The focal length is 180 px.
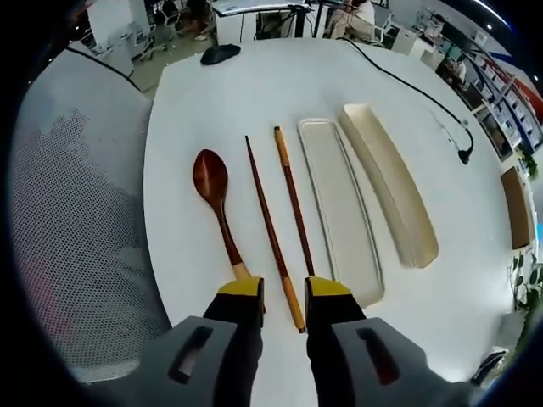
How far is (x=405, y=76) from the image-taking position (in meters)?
0.361

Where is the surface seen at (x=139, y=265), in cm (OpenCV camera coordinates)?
(-18.4, 8.9, 16.8)

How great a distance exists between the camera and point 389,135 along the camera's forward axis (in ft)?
0.794

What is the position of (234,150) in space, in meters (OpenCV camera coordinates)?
(-0.057, -0.059, 0.213)

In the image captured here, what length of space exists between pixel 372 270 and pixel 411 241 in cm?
6.2

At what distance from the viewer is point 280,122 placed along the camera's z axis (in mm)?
234

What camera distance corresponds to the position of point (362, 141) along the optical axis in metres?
0.205

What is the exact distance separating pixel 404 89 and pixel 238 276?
535mm

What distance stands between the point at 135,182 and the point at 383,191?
1.142 ft

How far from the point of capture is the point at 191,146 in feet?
0.703

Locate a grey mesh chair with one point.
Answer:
(76,237)

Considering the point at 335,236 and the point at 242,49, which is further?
the point at 242,49

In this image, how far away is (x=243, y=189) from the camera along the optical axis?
19.4 centimetres

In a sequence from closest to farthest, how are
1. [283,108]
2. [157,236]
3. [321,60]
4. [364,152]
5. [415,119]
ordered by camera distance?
[157,236]
[364,152]
[283,108]
[415,119]
[321,60]

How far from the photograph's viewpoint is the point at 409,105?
0.951ft

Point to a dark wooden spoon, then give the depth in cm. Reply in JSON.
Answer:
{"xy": [212, 180], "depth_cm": 18.2}

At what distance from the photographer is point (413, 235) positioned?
169mm

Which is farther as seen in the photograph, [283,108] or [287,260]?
[283,108]

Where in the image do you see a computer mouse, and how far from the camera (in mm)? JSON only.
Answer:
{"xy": [219, 54], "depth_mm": 293}

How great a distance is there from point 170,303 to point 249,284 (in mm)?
127
